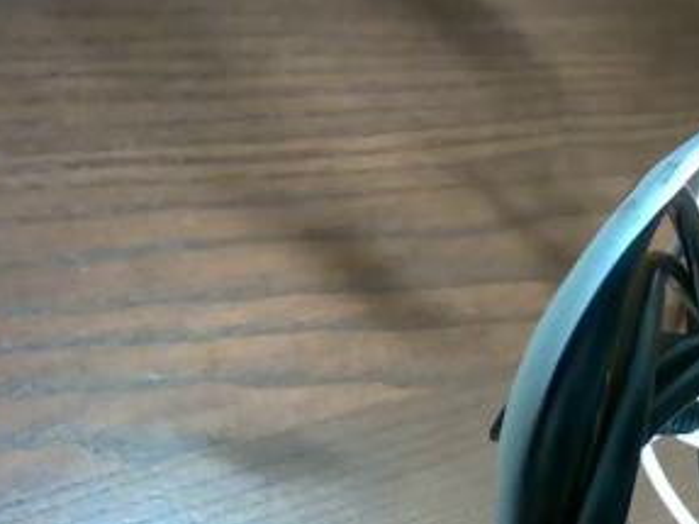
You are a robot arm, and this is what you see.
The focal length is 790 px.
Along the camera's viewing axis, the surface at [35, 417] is 0.246 meters out.
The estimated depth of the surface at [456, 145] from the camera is 0.286 meters.
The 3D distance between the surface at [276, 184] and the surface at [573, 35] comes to 0.131 meters.
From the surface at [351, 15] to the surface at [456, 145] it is 0.055 meters.
